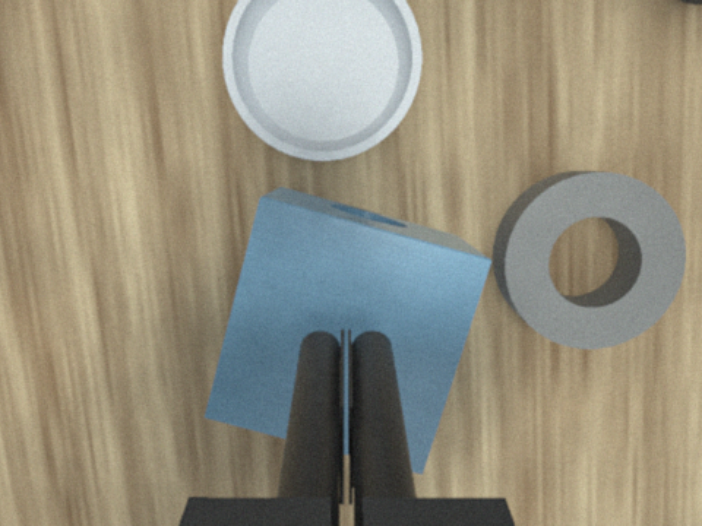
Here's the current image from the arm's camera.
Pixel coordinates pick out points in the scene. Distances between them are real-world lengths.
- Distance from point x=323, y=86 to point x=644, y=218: 11.9 centimetres
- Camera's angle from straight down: 10°
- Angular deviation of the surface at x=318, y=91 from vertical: 90°
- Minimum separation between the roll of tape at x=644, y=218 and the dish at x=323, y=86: 5.2 centimetres
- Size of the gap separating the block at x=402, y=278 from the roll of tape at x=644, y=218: 1.4 centimetres
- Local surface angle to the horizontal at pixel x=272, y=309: 0°
